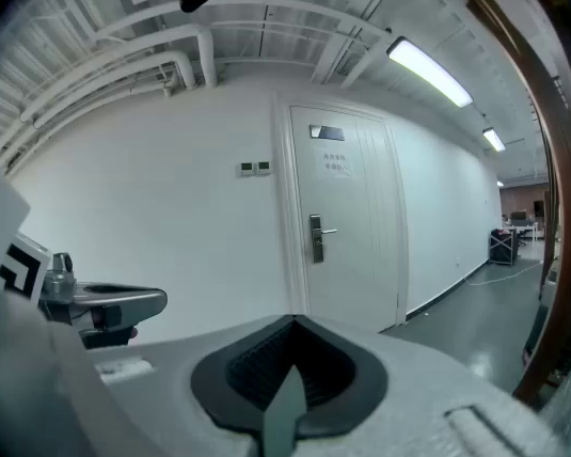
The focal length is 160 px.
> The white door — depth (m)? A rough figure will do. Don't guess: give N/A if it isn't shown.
1.12
